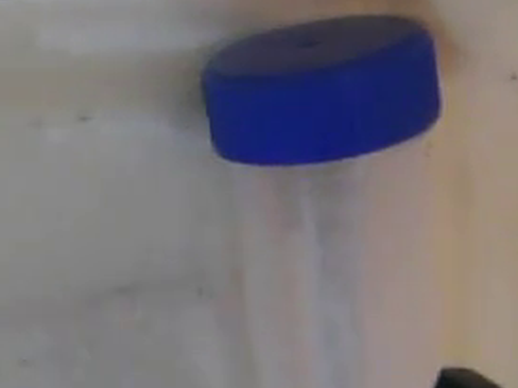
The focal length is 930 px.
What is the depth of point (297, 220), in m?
0.153
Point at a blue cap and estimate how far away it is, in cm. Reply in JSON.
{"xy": [324, 89], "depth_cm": 12.1}
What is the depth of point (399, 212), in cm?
15.2
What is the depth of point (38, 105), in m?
0.145
